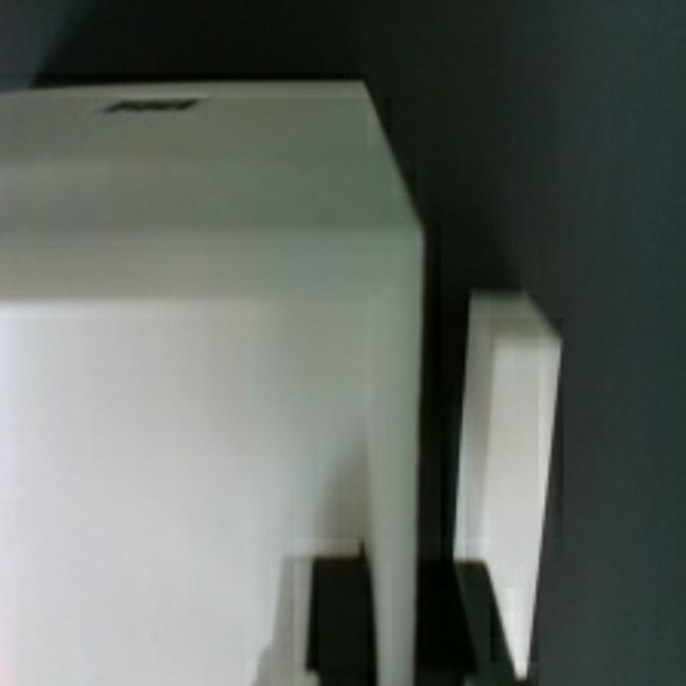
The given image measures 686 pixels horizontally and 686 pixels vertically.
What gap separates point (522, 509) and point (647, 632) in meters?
0.095

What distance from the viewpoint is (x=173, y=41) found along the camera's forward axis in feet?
0.525

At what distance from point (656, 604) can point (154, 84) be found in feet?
0.756

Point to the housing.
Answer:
[185, 338]

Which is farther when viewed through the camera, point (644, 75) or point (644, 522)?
point (644, 522)

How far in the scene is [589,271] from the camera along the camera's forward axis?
17.8cm

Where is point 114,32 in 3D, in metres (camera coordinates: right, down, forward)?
(-0.076, -0.056, 0.159)

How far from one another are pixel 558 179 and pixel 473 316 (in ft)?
0.132

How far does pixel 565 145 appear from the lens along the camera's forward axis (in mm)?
170

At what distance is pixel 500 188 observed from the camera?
17.2 centimetres

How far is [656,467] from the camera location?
19.4cm

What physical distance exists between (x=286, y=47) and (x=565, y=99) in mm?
95

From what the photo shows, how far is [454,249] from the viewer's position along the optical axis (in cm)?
17.5

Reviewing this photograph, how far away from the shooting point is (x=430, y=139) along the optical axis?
0.168 m

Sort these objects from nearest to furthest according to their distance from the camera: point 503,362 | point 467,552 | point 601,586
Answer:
point 503,362, point 467,552, point 601,586

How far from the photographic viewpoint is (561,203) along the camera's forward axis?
174 mm

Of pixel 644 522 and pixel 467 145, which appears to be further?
pixel 644 522

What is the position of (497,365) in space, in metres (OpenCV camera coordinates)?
(0.047, 0.005, 0.152)
